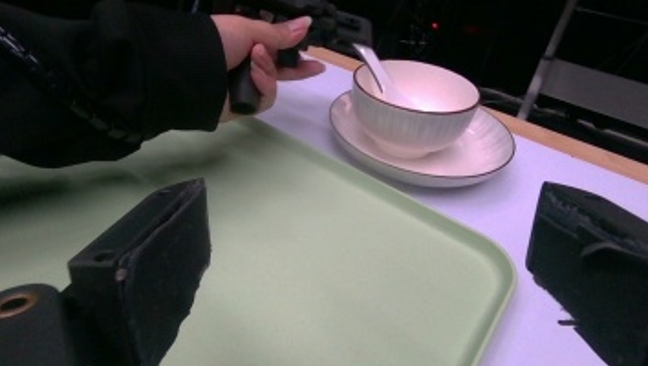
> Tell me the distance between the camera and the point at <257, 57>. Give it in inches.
12.4
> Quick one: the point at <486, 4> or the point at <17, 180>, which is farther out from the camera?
point at <486, 4>
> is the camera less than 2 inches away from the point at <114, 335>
no
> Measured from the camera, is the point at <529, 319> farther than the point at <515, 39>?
no
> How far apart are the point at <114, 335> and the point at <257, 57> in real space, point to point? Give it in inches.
11.0
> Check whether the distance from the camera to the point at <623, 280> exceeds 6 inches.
no
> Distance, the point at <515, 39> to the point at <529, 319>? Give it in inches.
70.8
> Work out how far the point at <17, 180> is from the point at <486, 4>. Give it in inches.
73.9
